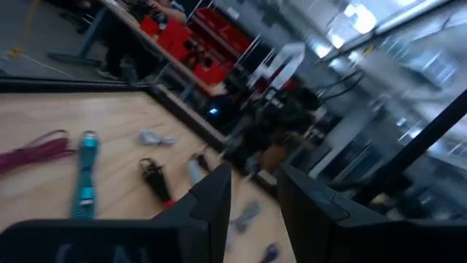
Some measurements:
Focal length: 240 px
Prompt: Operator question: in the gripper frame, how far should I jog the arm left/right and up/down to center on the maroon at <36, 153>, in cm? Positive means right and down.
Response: [-24.8, 6.3]

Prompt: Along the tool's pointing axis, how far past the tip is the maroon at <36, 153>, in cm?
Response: 15.7

